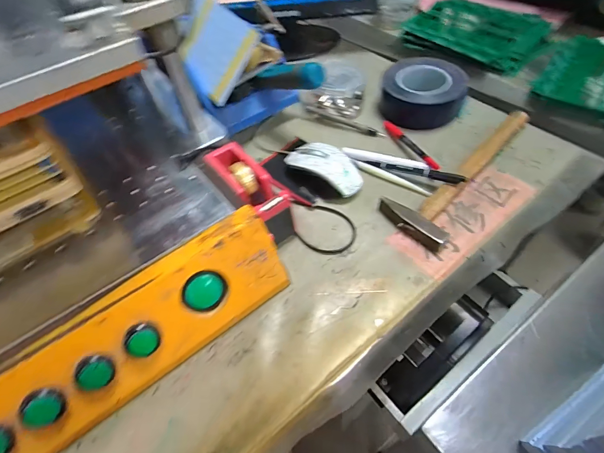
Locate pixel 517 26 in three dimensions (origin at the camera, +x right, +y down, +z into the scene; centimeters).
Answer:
(42.4, -39.5, 67.0)

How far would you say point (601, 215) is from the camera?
45.21 inches

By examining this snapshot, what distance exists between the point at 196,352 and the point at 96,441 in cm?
10.8

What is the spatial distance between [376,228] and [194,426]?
293 mm

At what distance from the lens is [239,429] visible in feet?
1.019

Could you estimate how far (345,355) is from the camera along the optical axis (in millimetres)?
344

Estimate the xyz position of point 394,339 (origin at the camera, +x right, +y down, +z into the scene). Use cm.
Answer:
(9.9, 12.1, 36.7)

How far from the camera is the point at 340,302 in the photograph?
0.377m

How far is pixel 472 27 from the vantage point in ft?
2.299

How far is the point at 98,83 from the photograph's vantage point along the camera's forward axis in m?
0.267

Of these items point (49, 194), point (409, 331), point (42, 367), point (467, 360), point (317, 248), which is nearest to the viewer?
point (42, 367)

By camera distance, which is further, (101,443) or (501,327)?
(501,327)

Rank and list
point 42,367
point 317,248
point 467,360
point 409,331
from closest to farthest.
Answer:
point 42,367
point 409,331
point 317,248
point 467,360

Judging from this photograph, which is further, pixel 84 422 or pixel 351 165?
pixel 351 165

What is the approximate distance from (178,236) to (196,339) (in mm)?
107

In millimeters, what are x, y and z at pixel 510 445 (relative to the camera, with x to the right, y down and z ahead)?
(238, 250, 388)

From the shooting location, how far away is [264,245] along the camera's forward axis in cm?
36.3

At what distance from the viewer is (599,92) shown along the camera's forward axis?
21.52 inches

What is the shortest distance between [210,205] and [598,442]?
0.405 m

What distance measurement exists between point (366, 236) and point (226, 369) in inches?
8.75

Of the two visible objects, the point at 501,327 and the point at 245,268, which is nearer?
the point at 245,268

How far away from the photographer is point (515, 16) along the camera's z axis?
0.688m

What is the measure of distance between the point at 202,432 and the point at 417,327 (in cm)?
23.8
